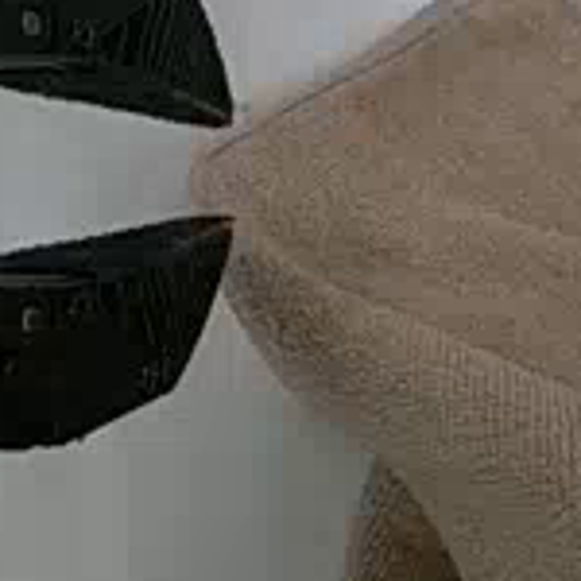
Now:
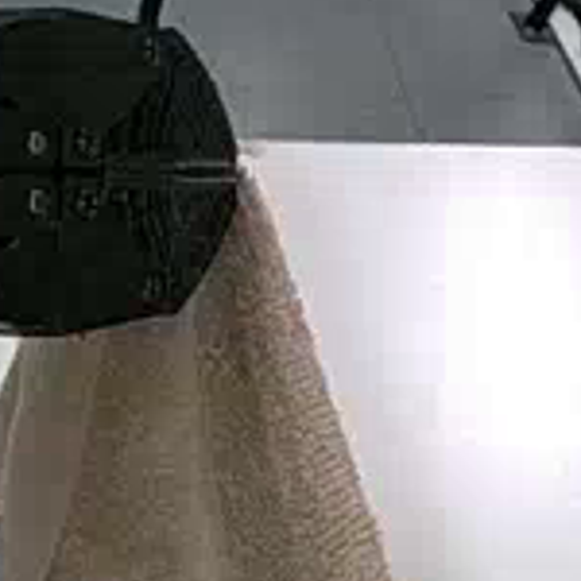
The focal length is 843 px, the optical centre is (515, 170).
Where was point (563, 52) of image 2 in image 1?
out of view
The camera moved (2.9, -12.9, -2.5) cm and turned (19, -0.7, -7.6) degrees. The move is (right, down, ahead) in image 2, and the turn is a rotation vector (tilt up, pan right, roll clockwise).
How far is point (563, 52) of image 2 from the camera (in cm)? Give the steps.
In image 1: out of view, so can't triangulate
Estimated depth ~ 221.1 cm
